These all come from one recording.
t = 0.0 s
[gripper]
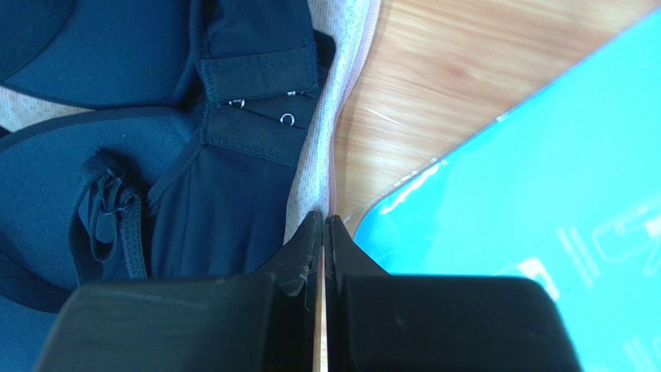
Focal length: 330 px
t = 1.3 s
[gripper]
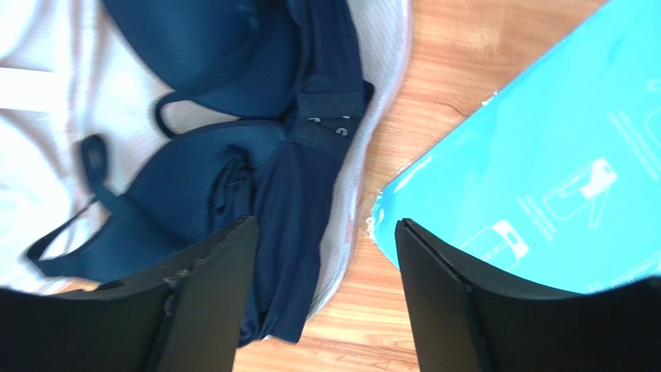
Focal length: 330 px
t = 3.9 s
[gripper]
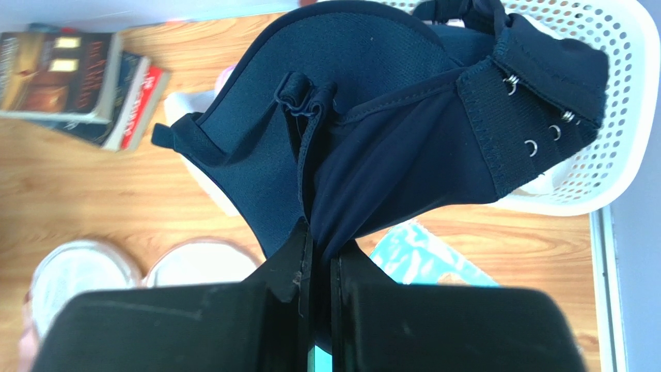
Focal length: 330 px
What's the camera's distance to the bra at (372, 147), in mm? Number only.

107

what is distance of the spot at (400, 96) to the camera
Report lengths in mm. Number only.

104

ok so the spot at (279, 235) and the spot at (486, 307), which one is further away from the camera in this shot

spot at (279, 235)

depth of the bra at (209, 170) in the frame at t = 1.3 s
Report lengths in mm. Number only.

201

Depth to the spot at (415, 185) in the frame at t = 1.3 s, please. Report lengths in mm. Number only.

220

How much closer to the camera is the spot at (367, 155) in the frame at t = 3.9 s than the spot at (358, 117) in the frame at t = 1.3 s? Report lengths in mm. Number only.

90

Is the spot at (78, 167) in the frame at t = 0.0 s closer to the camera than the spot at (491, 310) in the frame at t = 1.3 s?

no

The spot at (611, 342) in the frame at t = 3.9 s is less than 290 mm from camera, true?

no

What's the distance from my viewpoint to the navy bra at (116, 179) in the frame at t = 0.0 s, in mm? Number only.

131

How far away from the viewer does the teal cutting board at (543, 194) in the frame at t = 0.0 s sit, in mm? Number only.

150

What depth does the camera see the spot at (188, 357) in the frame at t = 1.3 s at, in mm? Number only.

80

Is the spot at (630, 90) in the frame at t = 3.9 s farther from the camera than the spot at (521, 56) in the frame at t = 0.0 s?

yes

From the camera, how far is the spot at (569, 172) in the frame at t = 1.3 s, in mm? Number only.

213

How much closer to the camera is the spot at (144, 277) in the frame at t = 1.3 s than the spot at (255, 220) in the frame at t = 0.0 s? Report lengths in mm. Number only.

59

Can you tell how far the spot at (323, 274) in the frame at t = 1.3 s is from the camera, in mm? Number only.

232

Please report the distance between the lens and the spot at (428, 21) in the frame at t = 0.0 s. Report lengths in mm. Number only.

127

